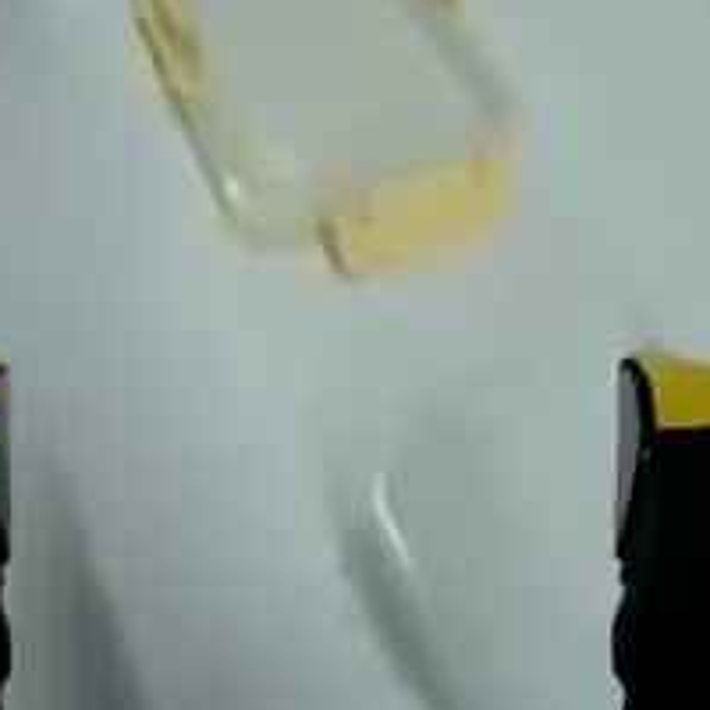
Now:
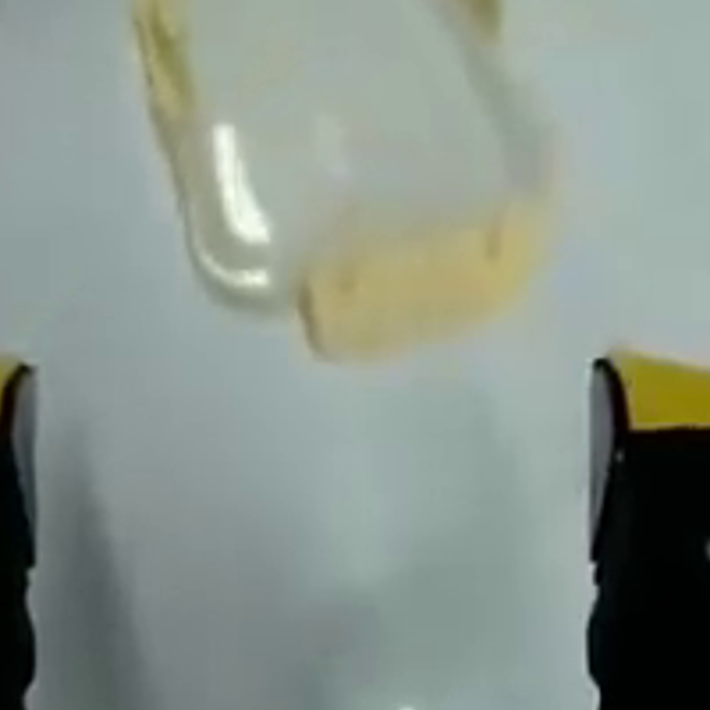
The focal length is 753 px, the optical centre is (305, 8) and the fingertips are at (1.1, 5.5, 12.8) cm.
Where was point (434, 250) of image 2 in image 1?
[428, 181]
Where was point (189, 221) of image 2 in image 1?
[211, 173]
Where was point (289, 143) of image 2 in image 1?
[287, 106]
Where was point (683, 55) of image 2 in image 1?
[621, 16]
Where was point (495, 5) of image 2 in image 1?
out of view
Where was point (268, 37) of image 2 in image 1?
[256, 23]
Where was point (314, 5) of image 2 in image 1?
out of view
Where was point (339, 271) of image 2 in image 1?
[356, 208]
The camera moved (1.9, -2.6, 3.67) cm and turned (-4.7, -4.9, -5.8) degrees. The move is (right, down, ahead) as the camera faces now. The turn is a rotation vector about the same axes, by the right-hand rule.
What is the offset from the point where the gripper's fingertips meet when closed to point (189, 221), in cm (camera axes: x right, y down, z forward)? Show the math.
In image 1: (211, 173)
Lens distortion: small
Corrected for the turn = (211, 173) rotated by (4.7, 4.9, 5.8) degrees = (264, 101)
Shift in y = 101 - 221 = -120 px
Pixels from centre = 101 - 8 = 93 px
Depth = (focal length * move down - pixels from centre * move ahead) / shift = (753 * (-2.6) - 93 * 3.67) / (-120) = (-1957.8 - 341.31) / (-120) = -2299.11 / (-120) = 19.2 cm
Right of the camera ≈ -3.1 cm
Down from the camera ≈ 5.6 cm
From the fingertips = (right, down, depth) - fingertips = (-3.1, 5.6, 19.2) - (1.1, 5.5, 12.8) = (-4.2, 0.1, 6.4) cm
Would closing now pinch that exact spot? no
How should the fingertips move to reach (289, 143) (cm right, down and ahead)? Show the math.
In image 1: (287, 106)
Lens distortion: small
Corrected for the turn = (287, 106) rotated by (4.7, 4.9, 5.8) degrees = (345, 45)
Shift in y = 45 - 143 = -98 px
Pixels from centre = 45 - 8 = 37 px
Depth = (focal length * move down - pixels from centre * move ahead) / shift = (753 * (-2.6) - 37 * 3.67) / (-98) = (-1957.8 - 135.79) / (-98) = -2093.59 / (-98) = 21.4 cm
Right of the camera = (x - centre x) * depth / focal length = (289 - 305) * 21.4 / 753 = -0.5 cm
Down from the camera = (y - centre y) * depth / focal length = (143 - 8) * 21.4 / 753 = 3.8 cm
From the fingertips = (right, down, depth) - fingertips = (-0.5, 3.8, 21.4) - (1.1, 5.5, 12.8) = (-1.6, -1.7, 8.6) cm
Would closing now pinch that exact spot? no
